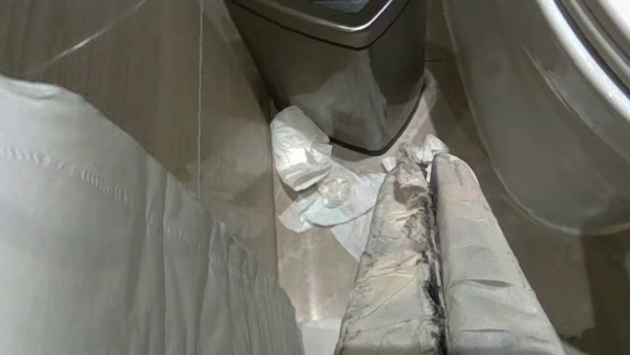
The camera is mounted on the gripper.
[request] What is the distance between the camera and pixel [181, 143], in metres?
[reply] 0.507 metres
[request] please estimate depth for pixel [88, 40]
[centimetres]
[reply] 37.7 centimetres
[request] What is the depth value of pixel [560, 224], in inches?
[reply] 27.3 inches
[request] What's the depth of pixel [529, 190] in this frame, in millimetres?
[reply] 688 millimetres
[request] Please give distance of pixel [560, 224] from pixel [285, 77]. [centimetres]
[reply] 43.9 centimetres
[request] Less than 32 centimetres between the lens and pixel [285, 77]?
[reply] Nope
